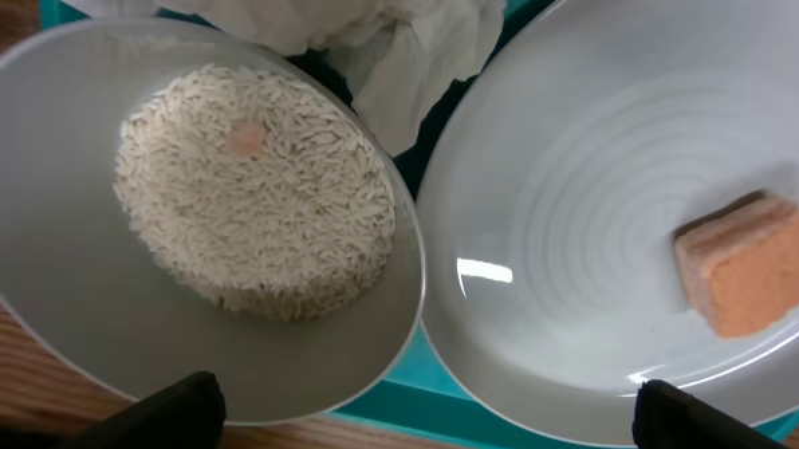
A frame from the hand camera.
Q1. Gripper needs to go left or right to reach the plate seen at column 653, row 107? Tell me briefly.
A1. Pretty sure it's right.

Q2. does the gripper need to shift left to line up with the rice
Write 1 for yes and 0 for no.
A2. 1

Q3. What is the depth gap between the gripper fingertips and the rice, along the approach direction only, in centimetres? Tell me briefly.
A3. The rice: 6.5 cm.

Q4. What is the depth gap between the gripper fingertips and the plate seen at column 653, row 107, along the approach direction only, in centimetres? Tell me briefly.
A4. 7.0 cm from the fingertips.

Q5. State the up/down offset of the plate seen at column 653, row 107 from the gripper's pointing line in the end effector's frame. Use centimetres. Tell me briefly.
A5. Go 5.0 cm up.

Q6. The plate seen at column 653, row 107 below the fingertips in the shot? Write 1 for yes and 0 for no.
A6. 0.

